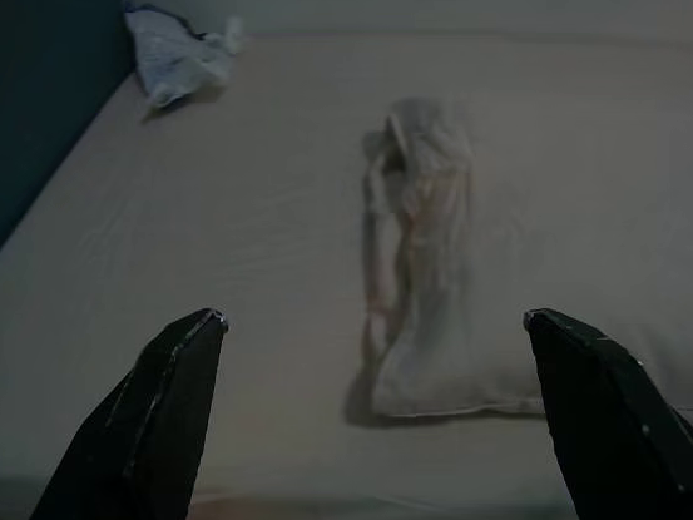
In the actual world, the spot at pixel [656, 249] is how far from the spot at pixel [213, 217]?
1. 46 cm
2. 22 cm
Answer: 1
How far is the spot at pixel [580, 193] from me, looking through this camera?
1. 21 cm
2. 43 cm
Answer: 2
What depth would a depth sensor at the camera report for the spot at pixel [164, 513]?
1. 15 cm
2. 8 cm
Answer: 2
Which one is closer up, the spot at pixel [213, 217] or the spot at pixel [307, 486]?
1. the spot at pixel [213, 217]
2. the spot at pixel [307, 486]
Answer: 2
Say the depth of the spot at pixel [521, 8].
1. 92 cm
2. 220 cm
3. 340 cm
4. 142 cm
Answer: 1
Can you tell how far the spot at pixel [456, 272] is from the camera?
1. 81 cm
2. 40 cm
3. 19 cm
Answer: 2
